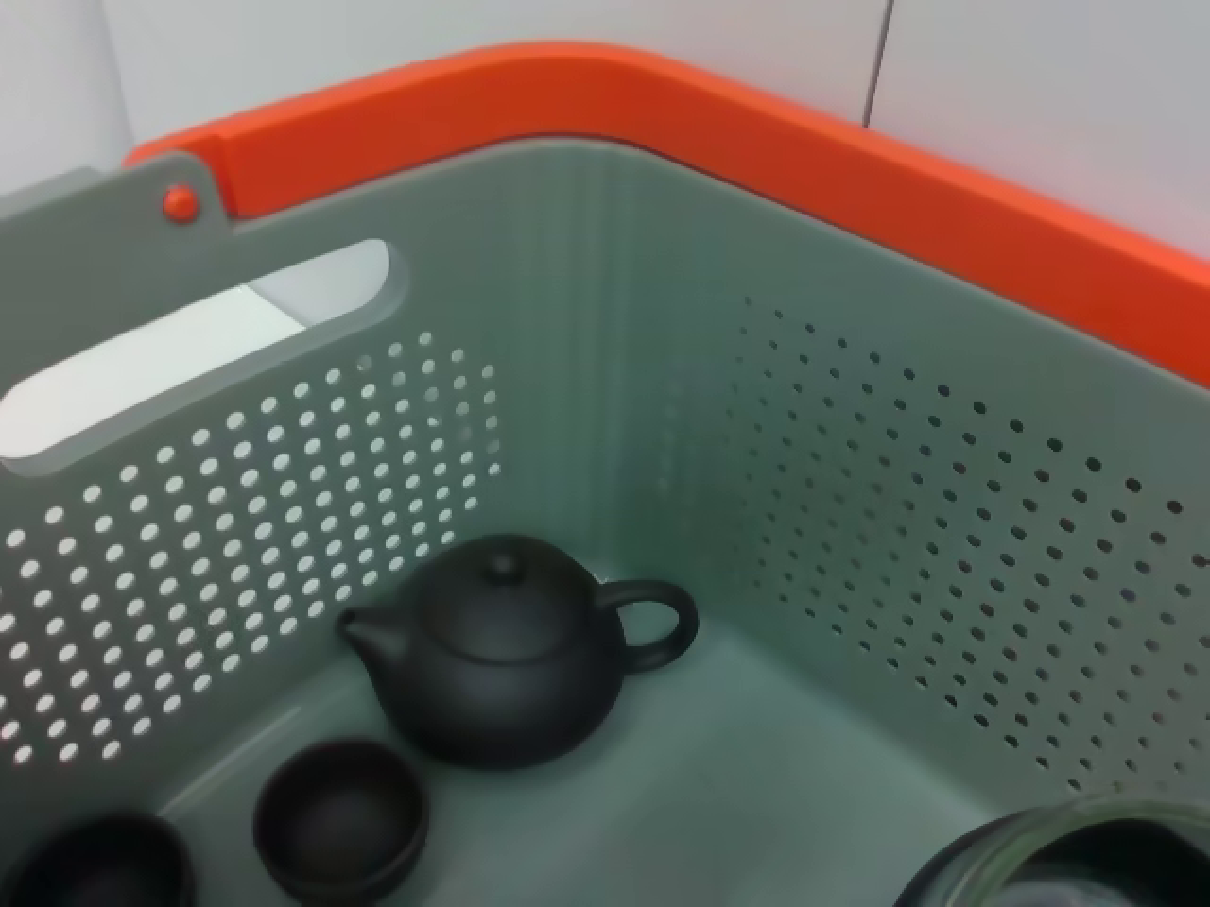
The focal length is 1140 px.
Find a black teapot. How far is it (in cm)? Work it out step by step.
Position in the image: (498, 656)
Edge pixels: (392, 719), (621, 582)
Apparent size = √((621 − 392)² + (719 − 582)²) = 267 px
True size ≈ 8.1 cm
Depth = focal length × true size / apparent size = 1140 × 8.1 / 267 = 34.6 cm
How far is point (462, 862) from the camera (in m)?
0.34
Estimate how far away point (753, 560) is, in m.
0.37
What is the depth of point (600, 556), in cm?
41.8
